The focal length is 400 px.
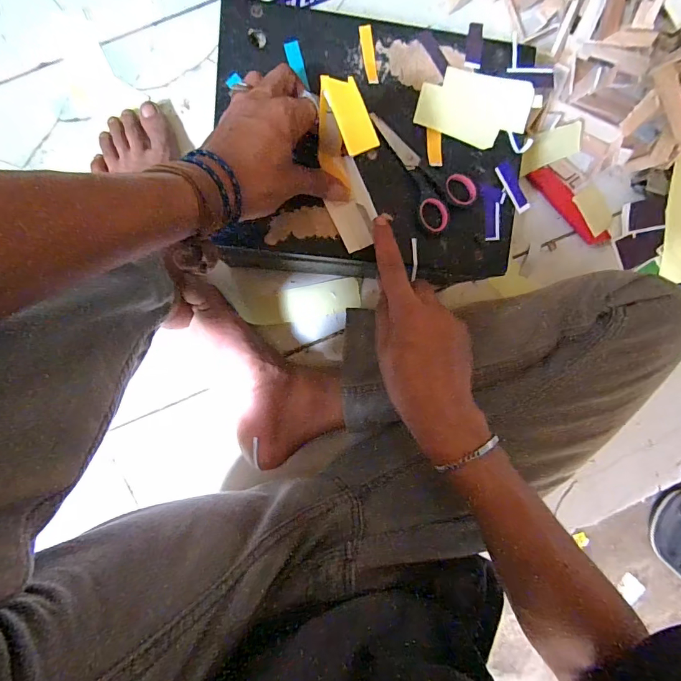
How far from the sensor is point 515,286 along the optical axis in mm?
529

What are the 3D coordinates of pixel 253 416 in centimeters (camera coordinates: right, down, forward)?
(-9.6, 8.4, 43.0)

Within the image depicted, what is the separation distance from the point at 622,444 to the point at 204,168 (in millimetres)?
648

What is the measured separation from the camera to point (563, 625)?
1.002 ft

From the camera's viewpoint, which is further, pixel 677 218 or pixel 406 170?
pixel 677 218

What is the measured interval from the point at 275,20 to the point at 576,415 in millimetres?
465

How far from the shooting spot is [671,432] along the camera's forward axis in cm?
59.9

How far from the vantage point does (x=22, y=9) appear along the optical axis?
42.7 cm

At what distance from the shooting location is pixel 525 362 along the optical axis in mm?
441

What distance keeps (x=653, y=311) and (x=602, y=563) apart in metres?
0.569

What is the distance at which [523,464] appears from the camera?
0.436 meters

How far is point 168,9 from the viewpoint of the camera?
44.4 centimetres

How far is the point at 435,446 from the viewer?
12.58 inches

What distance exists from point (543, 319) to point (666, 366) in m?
0.121

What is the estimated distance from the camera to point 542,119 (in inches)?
19.53

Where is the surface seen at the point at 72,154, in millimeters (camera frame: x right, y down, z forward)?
(-297, -205, 436)

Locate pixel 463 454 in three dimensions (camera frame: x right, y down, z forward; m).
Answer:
(0.094, 0.088, 0.310)

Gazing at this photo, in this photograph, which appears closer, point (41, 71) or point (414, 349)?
point (414, 349)

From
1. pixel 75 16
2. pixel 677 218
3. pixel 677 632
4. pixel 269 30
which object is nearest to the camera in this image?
pixel 677 632

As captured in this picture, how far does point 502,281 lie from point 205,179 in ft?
1.336

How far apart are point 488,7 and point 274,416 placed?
0.527 meters

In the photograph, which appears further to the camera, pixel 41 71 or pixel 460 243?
pixel 41 71

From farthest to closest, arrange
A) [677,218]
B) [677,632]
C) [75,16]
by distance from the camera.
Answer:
[677,218] > [75,16] > [677,632]
